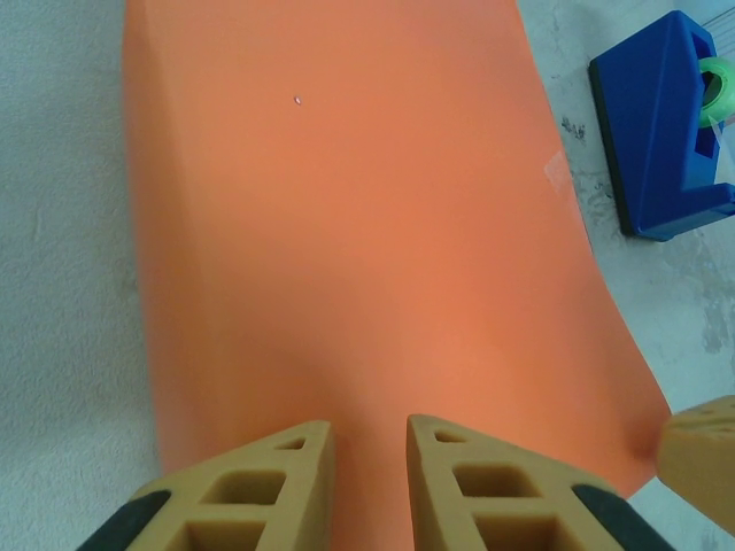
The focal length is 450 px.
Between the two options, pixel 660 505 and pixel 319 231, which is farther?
pixel 660 505

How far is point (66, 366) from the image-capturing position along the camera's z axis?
0.437ft

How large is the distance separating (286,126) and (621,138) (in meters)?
0.320

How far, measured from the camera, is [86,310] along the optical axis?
139mm

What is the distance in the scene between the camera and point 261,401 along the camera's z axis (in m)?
0.098

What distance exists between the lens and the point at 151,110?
10.3 cm

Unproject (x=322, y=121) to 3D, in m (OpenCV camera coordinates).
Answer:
(-0.011, -0.041, 0.122)

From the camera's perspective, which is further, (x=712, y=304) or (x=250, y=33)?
(x=712, y=304)

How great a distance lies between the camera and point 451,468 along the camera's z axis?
0.069m

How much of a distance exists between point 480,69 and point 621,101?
9.54 inches

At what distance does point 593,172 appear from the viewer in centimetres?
33.2

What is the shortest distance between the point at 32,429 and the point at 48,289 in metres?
0.041

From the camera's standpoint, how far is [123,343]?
0.143 meters

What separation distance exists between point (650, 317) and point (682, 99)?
0.157 meters

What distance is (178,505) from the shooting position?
61 mm

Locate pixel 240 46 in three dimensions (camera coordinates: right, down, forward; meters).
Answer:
(-0.031, -0.058, 0.114)

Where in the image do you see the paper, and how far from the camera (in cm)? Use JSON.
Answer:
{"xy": [368, 231], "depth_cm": 12.2}

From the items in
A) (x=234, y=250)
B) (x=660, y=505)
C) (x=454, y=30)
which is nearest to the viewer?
(x=234, y=250)
